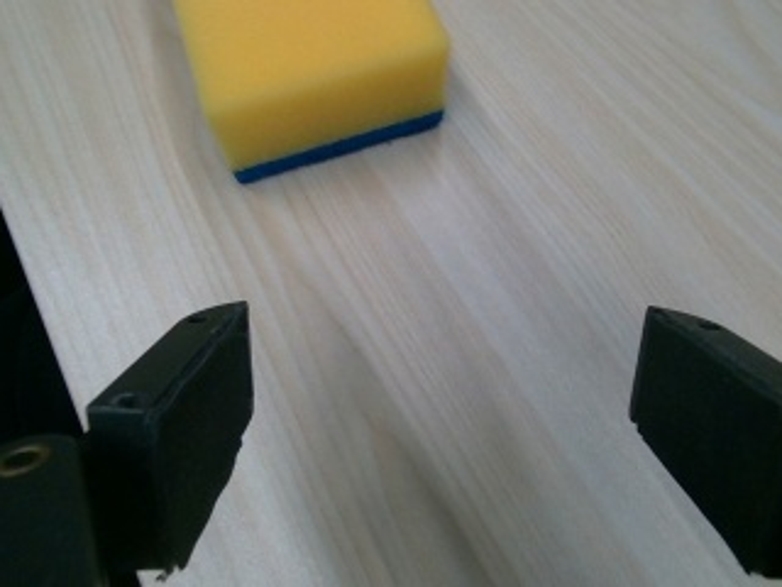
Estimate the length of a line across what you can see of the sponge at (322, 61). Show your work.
Physical size ≈ 6.8 cm
Edges: (198, 95), (443, 30)
Size in pixels = √((443 - 198)² + (95 - 30)²) = 253 px
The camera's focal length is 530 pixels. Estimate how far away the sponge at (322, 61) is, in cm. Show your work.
Distance = focal length × physical size / size in pixels = 530 × 6.8 / 253 = 14.2 cm
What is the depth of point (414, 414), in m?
0.14
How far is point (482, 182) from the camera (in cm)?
16.6
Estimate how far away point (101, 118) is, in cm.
17.6
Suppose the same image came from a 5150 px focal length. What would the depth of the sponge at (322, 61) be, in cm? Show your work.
Distance = focal length × physical size / size in pixels = 5150 × 6.8 / 253 = 138.4 cm
